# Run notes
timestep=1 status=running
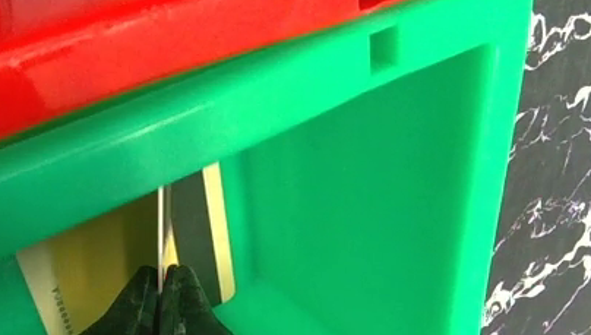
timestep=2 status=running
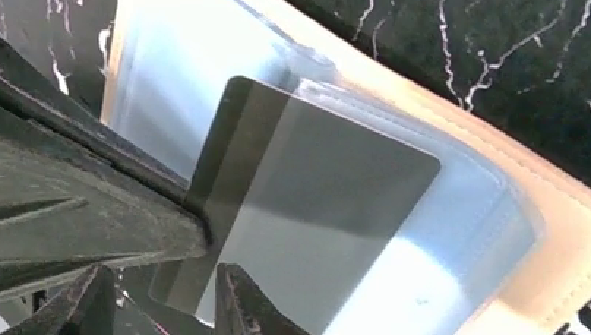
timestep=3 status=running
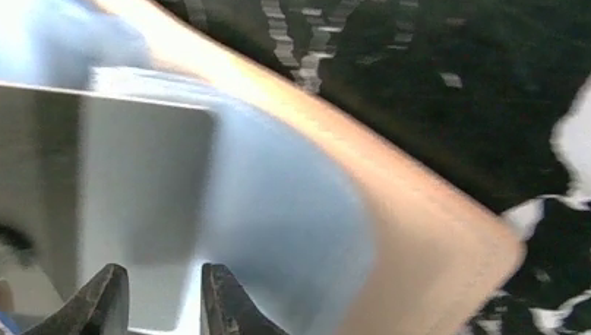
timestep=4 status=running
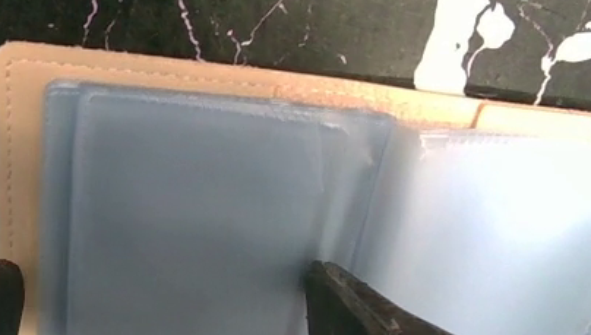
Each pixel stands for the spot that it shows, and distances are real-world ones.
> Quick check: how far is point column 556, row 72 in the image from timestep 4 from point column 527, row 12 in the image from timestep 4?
It's about 0.015 m.
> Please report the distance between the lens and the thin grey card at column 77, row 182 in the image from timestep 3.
About 0.135 m from the camera.
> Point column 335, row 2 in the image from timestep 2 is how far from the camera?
Its depth is about 0.162 m.
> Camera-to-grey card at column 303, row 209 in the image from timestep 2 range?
Approximately 0.166 m.
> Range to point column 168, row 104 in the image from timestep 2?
The camera is 0.204 m from point column 168, row 104 in the image from timestep 2.
